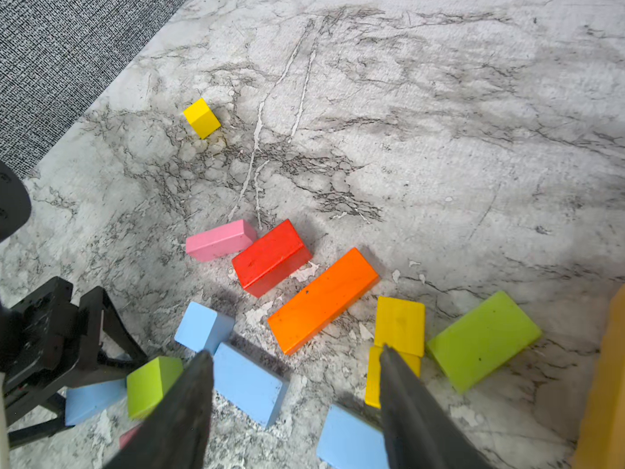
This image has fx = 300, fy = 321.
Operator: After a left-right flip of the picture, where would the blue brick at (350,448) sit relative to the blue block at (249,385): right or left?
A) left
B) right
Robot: A)
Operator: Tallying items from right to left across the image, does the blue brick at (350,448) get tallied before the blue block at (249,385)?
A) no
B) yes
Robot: B)
